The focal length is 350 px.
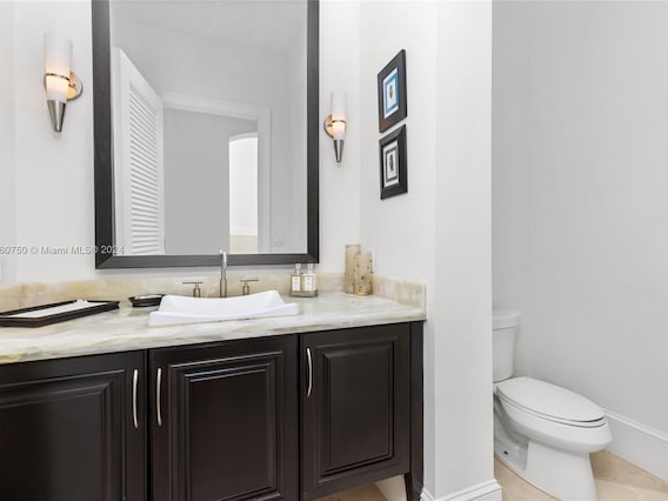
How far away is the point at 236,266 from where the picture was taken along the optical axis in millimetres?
1718

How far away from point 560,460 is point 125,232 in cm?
214

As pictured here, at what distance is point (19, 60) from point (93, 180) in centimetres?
51

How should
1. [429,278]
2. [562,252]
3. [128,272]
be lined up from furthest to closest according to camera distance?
[562,252], [128,272], [429,278]

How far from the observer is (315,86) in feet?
6.10

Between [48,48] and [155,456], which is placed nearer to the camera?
[155,456]

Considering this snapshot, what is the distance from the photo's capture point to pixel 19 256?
142cm

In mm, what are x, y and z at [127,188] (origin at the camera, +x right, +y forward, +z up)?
(-904, 1589, 271)

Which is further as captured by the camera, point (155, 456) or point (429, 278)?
point (429, 278)

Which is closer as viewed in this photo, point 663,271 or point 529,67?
point 663,271

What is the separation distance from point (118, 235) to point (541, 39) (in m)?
2.65

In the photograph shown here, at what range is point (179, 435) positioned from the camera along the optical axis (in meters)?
1.08

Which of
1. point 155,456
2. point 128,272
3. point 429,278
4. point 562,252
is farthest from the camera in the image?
point 562,252

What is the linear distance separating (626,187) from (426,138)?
1228 mm

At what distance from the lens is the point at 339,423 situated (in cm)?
128

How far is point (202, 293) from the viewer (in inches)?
65.3

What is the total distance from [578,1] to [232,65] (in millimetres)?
1971

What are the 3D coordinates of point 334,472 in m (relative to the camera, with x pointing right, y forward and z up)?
(0.00, 1.27, -0.80)

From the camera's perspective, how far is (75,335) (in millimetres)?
1017

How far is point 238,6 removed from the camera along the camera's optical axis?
1.75 m

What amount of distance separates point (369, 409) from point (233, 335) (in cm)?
59

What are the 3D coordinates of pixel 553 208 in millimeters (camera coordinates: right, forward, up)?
(1363, 2120, 259)

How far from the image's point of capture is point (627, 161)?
1.75 meters
